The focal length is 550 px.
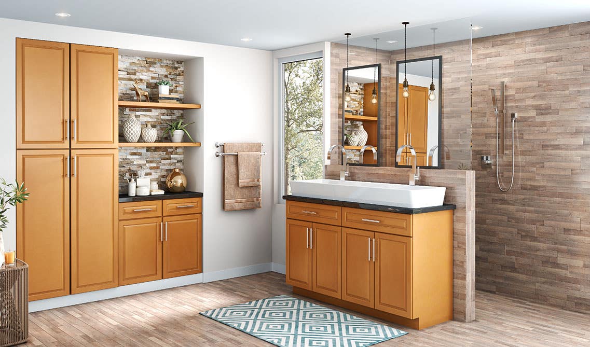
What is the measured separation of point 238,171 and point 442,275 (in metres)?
2.49

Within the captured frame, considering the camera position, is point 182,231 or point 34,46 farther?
point 182,231

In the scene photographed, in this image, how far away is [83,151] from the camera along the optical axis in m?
4.91

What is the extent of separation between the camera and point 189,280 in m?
5.68

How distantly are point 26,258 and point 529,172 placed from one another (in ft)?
14.8

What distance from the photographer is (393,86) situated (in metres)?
4.92

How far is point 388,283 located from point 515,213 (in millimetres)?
1678

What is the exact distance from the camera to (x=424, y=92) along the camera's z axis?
15.3 ft

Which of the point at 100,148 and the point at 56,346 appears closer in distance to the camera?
the point at 56,346

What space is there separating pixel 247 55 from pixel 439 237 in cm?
299

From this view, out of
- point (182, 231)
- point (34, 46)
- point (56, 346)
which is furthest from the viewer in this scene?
point (182, 231)

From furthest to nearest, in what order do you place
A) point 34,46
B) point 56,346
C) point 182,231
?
point 182,231
point 34,46
point 56,346

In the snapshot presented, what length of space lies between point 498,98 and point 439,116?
1.06m

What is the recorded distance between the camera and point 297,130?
6.08 m

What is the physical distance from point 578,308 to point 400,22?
114 inches

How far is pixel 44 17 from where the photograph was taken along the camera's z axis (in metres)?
4.44

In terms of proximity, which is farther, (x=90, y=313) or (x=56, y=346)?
(x=90, y=313)

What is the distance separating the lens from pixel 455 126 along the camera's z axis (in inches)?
176

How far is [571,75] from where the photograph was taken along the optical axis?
4.70 m

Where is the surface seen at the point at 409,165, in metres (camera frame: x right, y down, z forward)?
(1.00, -0.07, 4.79)

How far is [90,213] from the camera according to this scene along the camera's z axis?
195 inches

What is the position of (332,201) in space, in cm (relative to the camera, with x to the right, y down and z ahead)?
(33, 24, 471)

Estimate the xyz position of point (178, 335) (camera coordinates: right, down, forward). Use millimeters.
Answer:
(-871, 1207, 4082)
